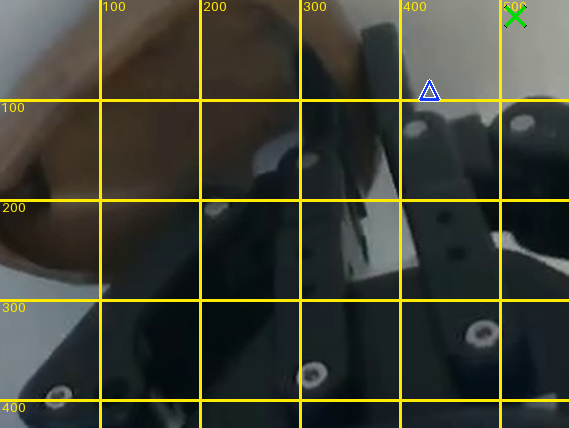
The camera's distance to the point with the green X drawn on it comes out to 28.9 centimetres.
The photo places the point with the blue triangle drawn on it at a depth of 30.0 centimetres.
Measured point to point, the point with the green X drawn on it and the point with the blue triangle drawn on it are 2.7 centimetres apart.
